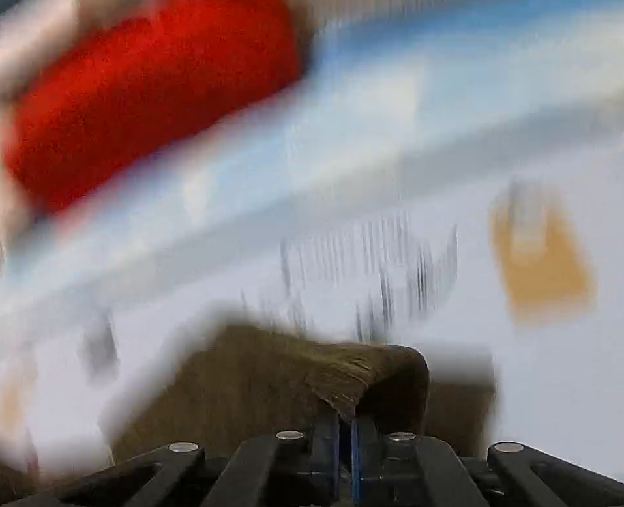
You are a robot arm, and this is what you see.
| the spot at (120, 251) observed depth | 64.0 centimeters |
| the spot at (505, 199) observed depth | 37.5 centimeters |
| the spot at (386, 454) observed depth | 9.2 centimeters |
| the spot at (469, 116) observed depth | 48.3 centimeters |
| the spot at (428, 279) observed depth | 35.2 centimeters |
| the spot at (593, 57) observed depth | 47.5 centimeters |
